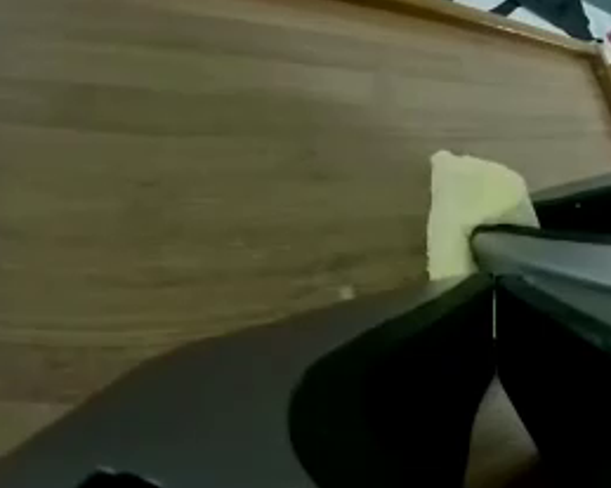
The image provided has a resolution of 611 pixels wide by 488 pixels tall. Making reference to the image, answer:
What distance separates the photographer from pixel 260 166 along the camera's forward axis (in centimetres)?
16.6

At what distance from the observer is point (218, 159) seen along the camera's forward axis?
0.535 feet

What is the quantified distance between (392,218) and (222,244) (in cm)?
7.6

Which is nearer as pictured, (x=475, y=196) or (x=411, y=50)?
(x=475, y=196)

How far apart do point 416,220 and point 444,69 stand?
0.320ft

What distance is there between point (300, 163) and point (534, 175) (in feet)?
0.476

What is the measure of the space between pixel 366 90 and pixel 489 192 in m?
0.084

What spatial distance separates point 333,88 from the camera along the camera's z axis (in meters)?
0.174

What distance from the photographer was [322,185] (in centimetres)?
17.0

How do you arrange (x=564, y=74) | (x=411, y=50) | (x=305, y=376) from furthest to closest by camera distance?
(x=564, y=74)
(x=411, y=50)
(x=305, y=376)

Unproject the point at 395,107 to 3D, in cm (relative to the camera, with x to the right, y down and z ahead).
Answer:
(4.4, -7.1, 18.0)

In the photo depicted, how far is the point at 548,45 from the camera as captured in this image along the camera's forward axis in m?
0.206

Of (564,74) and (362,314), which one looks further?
(564,74)

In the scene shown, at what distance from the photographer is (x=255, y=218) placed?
0.164 meters

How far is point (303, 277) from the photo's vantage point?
0.542 ft

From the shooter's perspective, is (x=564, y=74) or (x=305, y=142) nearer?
(x=305, y=142)

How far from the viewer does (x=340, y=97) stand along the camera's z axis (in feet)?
0.575

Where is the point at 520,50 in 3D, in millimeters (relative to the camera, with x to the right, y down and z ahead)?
(150, -138, 202)

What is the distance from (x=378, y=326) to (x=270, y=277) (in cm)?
8.4

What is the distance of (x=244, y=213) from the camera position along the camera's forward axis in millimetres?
164

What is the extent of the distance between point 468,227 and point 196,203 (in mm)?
121

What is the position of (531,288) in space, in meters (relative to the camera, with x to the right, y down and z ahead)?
(0.059, 0.016, 0.089)

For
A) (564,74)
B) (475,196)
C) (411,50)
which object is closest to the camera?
(475,196)
